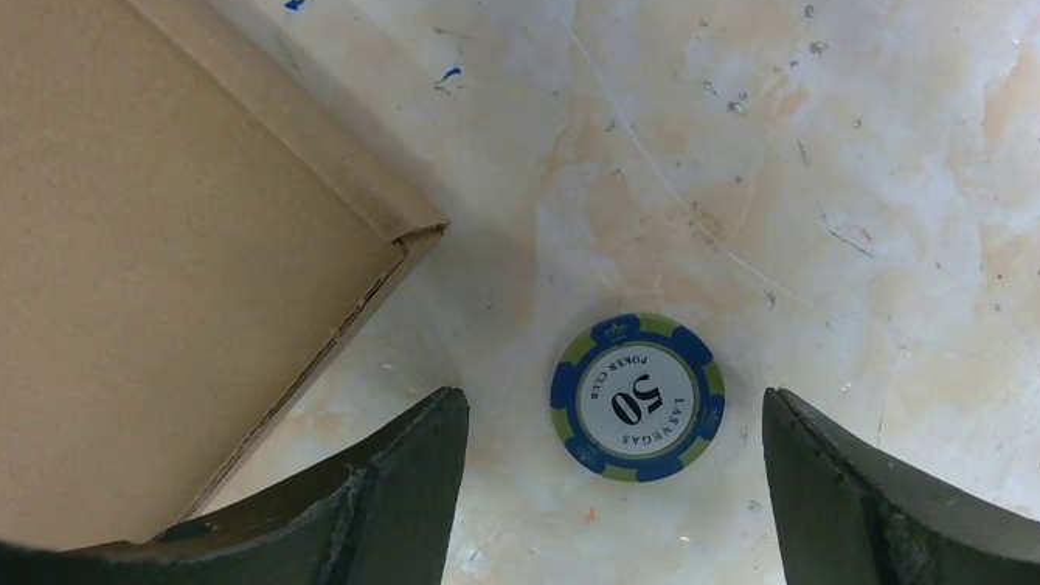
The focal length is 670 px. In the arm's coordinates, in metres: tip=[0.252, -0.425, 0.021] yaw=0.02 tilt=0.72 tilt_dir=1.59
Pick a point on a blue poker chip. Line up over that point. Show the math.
Blue poker chip: at (637, 380)
Spot straight below the gripper: (613, 392)
Gap right in the picture ≈ 0.006 m
Gap up in the picture ≈ 0.003 m
Picture right, in the arm's axes = (cos(yaw), sin(yaw)) = (cos(0.02), sin(0.02)) = (1.000, 0.020)
Picture up, in the arm's axes = (-sin(yaw), cos(yaw)) = (-0.020, 1.000)
Move = gap right × picture right + gap up × picture up = 0.006 × (1.000, 0.020) + 0.003 × (-0.020, 1.000) = (0.006, 0.003) m
New position = tip + move = (0.252, -0.425) + (0.006, 0.003) = (0.258, -0.422) m
Distance to move = √(0.006² + 0.003²) = 0.007 m
Lined up to begin with (within 0.02 m)? 0.007 < 0.02, so yes
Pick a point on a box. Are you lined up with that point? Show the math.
Box: at (183, 233)
Spot straight below the gripper: (613, 392)
Gap right in the picture ≈ -0.092 m
Gap up in the picture ≈ 0.037 m
Picture right, in the arm's axes = (cos(yaw), sin(yaw)) = (cos(0.02), sin(0.02)) = (1.000, 0.020)
Picture up, in the arm's axes = (-sin(yaw), cos(yaw)) = (-0.020, 1.000)
Move = gap right × picture right + gap up × picture up = -0.092 × (1.000, 0.020) + 0.037 × (-0.020, 1.000) = (-0.093, 0.035) m
New position = tip + move = (0.252, -0.425) + (-0.093, 0.035) = (0.159, -0.390) m
Distance to move = √((-0.093)² + 0.035²) = 0.099 m
Lined up (within 0.02 m)? 0.099 ≥ 0.02, so no
